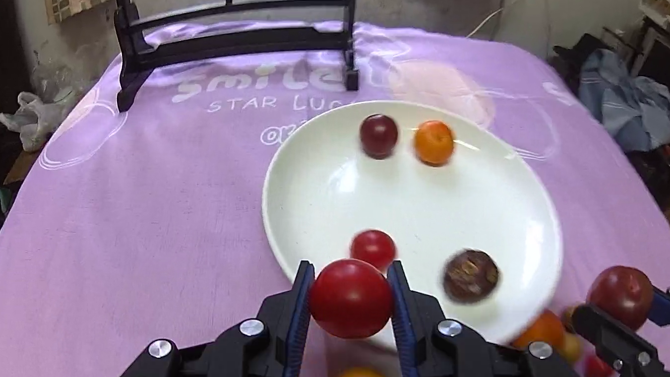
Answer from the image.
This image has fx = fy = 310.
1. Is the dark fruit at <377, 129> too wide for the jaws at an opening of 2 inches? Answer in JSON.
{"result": false}
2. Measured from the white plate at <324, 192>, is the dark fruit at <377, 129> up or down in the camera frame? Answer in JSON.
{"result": "up"}
